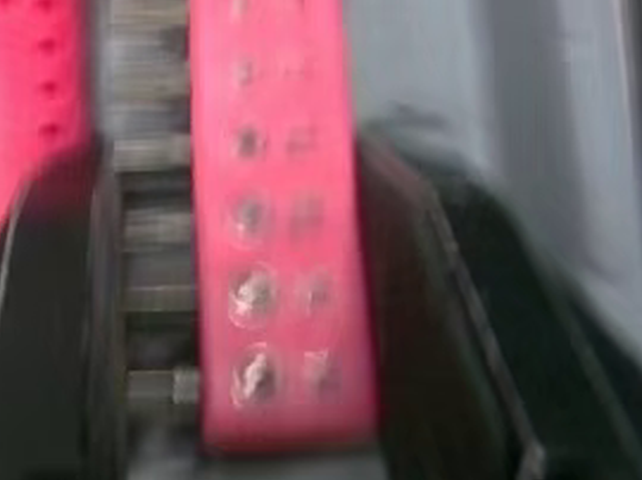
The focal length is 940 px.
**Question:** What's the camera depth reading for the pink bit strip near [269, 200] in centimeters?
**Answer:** 9.1 cm

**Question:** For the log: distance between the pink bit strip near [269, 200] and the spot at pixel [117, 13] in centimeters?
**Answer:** 3.0 cm

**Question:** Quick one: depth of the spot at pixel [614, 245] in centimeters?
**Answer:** 10.4 cm

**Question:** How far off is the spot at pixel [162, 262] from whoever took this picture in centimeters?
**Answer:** 9.4 cm

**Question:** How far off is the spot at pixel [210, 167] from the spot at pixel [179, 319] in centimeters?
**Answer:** 1.6 cm

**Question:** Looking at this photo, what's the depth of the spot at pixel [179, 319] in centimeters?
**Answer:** 9.3 cm

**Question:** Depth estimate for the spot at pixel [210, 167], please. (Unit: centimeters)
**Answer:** 9.2 cm

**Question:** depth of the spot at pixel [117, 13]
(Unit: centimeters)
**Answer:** 10.2 cm

